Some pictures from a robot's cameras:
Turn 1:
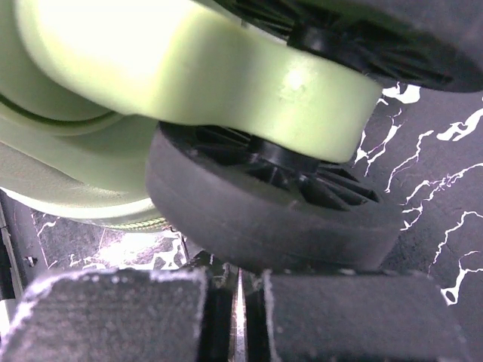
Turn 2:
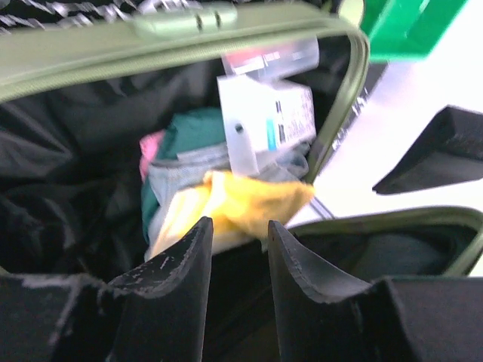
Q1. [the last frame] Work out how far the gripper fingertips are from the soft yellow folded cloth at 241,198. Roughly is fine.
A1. 8 inches

